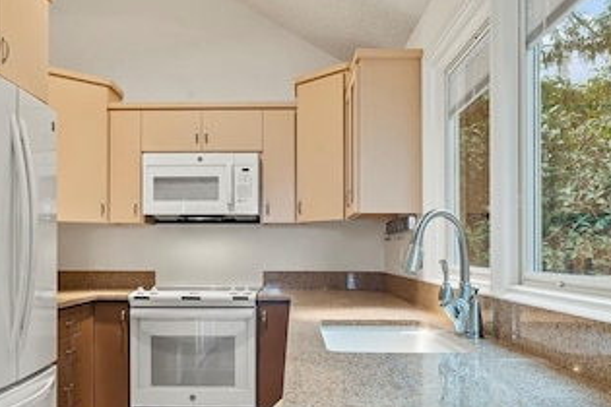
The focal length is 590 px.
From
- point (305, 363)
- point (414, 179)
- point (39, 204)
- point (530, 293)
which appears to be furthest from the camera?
point (414, 179)

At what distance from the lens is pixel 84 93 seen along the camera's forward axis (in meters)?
3.66

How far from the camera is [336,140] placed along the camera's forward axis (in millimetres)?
3417

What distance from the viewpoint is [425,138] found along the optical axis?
113 inches

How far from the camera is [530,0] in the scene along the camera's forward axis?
1.89 metres

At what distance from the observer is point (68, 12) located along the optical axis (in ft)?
13.6

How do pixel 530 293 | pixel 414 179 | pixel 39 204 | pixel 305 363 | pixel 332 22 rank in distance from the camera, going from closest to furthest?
pixel 305 363 → pixel 530 293 → pixel 39 204 → pixel 414 179 → pixel 332 22

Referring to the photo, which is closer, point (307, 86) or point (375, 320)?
point (375, 320)

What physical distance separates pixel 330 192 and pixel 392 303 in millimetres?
772

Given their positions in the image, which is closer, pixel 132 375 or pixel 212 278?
pixel 132 375

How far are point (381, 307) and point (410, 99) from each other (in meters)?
1.02

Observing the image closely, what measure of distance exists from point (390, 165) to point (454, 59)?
1.93 feet

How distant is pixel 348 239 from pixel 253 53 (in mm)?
1440

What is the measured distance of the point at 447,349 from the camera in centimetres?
166

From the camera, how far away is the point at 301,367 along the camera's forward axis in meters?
1.30

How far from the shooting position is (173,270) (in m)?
4.03

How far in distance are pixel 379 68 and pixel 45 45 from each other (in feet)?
5.01

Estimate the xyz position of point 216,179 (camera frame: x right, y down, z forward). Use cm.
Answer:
(-56, -14, 366)

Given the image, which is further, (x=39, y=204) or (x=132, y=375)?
(x=132, y=375)

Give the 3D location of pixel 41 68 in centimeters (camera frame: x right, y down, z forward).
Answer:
(-100, -50, 225)

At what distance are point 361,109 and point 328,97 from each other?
21.2 inches

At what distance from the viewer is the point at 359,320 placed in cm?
220

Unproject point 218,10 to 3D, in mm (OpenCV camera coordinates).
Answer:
(-610, -1312, 4183)
